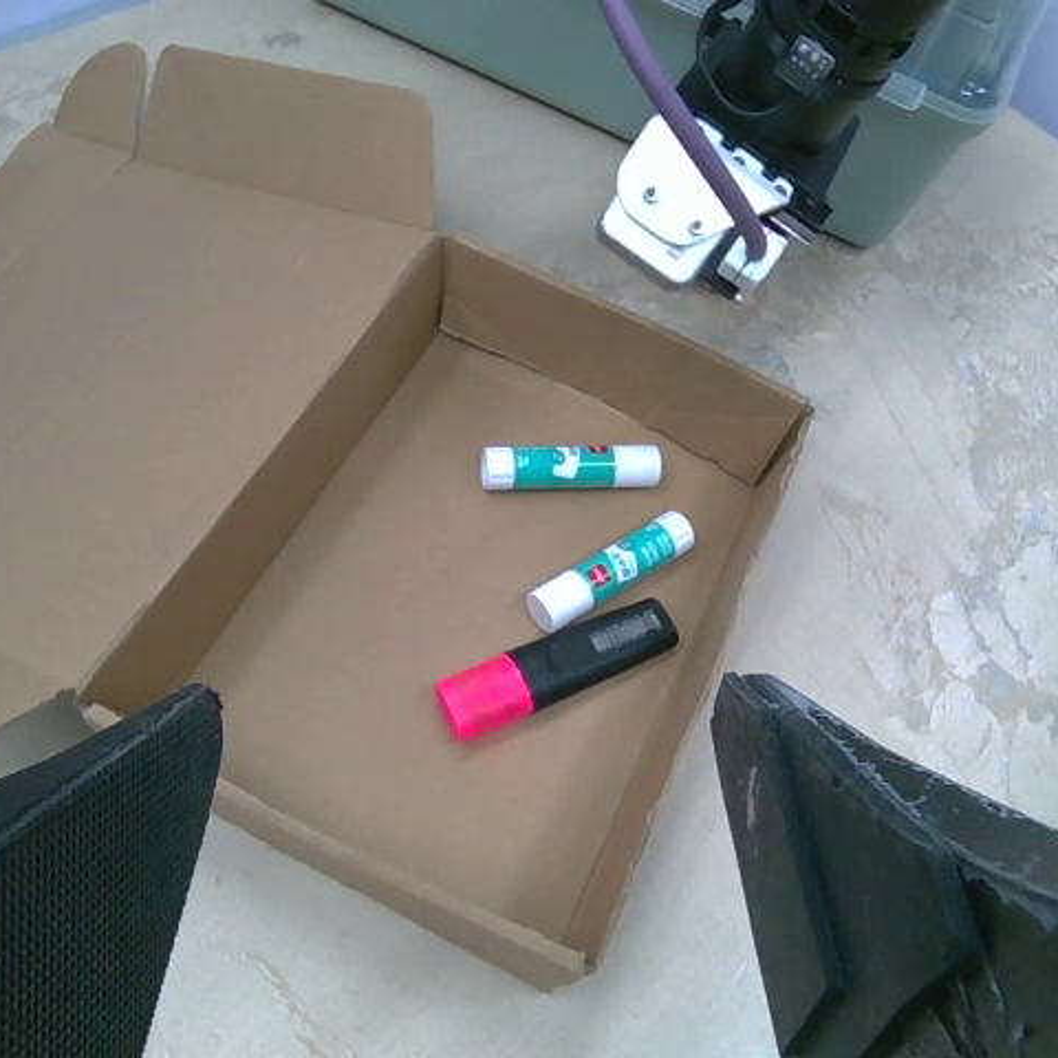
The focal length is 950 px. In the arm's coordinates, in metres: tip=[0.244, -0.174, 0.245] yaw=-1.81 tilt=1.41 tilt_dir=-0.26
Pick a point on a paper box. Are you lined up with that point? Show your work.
Paper box: at (87, 479)
Spot straight below the gripper: (426, 913)
Error right in the picture ≈ -0.138 m
Error up in the picture ≈ 0.153 m
Picture right, in the arm's axes = (cos(yaw), sin(yaw)) = (cos(-1.81), sin(-1.81)) = (-0.237, -0.972)
Picture up, in the arm's axes = (-sin(yaw), cos(yaw)) = (0.972, -0.237)
Move = error right * picture right + error up * picture up = -0.138 * (-0.237, -0.972) + 0.153 * (0.972, -0.237) = (0.181, 0.098) m
Goal = tip + move = (0.244, -0.174) + (0.181, 0.098) = (0.425, -0.076) m
Distance to move = sqrt(0.181^2 + 0.098^2) = 0.206 m
Lined up (within 0.02 m)? 0.206 >= 0.02, so no
